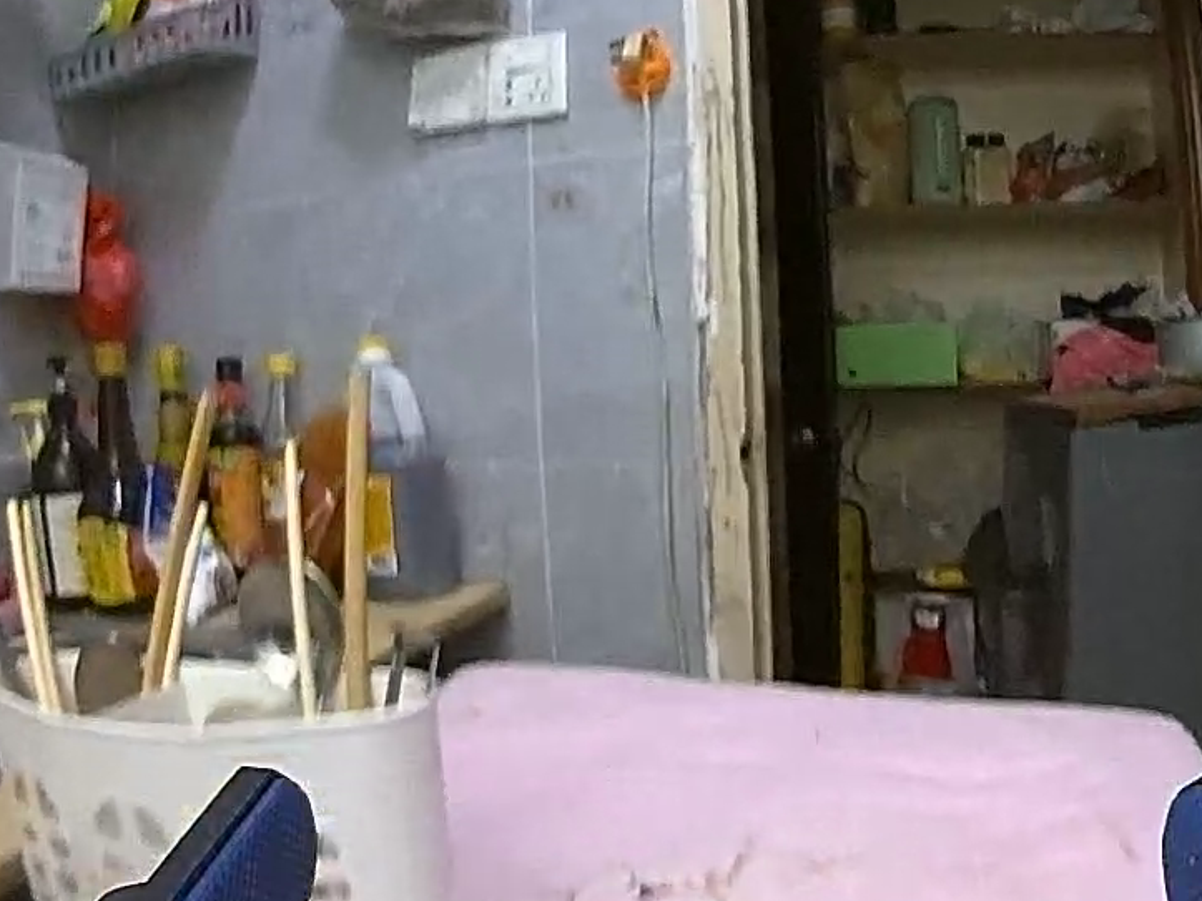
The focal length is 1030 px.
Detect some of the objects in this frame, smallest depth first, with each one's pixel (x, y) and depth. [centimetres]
- sauce bottle: [118, 571]; 85.3 cm
- sauce bottle: [62, 462]; 88.7 cm
- sauce bottle: [177, 403]; 98.8 cm
- sauce bottle: [235, 451]; 99.7 cm
- green box: [868, 354]; 206.7 cm

